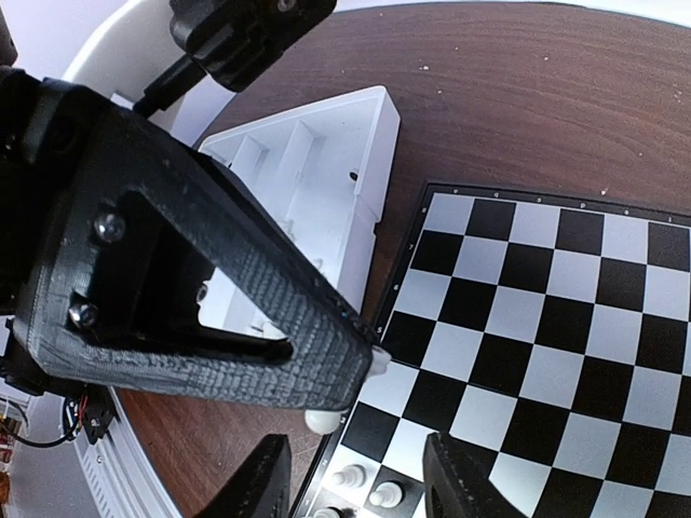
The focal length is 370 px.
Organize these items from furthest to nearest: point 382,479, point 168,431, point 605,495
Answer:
point 168,431, point 382,479, point 605,495

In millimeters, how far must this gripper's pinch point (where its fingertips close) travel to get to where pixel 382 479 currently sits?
128

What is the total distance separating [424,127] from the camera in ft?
1.094

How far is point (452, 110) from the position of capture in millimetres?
329

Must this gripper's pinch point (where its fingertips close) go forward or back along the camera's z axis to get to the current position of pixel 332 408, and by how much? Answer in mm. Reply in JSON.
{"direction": "back", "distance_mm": 20}

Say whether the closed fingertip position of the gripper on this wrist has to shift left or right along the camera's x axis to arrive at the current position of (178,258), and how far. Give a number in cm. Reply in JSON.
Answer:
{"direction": "left", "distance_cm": 5.0}

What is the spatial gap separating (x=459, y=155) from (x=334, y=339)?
0.268 m

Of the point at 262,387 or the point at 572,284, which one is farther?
the point at 572,284

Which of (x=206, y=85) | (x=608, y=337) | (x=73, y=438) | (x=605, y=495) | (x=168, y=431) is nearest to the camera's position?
(x=605, y=495)

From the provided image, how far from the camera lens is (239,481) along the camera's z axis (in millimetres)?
66

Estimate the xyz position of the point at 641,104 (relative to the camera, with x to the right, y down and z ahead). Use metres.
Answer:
(0.258, -0.135, 0.234)

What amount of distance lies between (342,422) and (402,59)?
0.406m

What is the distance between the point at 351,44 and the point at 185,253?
505mm

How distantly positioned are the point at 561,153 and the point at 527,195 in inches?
2.48

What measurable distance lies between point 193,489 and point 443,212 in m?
0.317

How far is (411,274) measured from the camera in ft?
0.819

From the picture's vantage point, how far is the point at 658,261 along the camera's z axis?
0.559ft

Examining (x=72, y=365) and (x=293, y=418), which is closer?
(x=72, y=365)

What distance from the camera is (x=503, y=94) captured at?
31.0 centimetres

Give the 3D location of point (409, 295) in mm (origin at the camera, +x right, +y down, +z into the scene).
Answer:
(39, 26, 243)

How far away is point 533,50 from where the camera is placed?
32.0 cm

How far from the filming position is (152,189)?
0.218ft

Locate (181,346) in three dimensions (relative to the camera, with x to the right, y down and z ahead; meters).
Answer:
(-0.040, 0.022, 0.079)

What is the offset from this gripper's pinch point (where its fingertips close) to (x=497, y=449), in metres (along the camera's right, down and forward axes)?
(0.079, 0.052, 0.080)

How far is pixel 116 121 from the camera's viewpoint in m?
0.064

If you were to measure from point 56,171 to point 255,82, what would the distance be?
598mm

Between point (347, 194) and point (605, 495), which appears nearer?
point (605, 495)
